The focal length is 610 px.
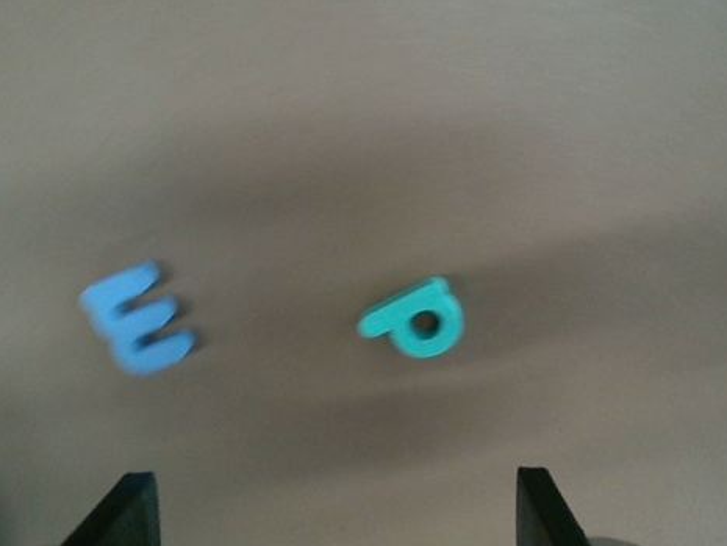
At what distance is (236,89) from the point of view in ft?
0.63

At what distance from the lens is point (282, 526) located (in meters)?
0.24

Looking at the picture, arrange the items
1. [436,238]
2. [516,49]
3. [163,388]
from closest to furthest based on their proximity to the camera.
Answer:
[516,49] → [436,238] → [163,388]

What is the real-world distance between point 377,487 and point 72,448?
119 millimetres

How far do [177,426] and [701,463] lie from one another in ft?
0.65

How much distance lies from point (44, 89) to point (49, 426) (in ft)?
0.41

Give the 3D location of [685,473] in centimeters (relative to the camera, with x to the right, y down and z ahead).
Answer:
(12.1, 7.5, 22.6)

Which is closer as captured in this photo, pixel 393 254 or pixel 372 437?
pixel 393 254

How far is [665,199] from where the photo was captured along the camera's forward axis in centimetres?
19.3

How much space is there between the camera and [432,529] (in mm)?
241

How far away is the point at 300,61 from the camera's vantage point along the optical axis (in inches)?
7.37

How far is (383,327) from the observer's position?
206 millimetres

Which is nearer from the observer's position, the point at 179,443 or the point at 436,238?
the point at 436,238

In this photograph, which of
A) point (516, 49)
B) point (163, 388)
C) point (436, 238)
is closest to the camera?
point (516, 49)

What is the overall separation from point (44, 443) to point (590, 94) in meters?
0.24

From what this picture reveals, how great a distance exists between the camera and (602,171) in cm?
19.2

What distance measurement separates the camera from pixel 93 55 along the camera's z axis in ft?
0.62

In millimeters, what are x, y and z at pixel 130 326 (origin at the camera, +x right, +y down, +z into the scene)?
(-81, 18, 212)

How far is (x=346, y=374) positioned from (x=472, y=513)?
0.08m

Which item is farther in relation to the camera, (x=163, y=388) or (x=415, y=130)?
(x=163, y=388)

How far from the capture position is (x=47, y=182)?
205 millimetres

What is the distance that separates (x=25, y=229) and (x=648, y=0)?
8.48 inches

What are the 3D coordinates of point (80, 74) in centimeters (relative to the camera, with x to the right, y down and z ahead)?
(-9.0, -6.3, 19.3)
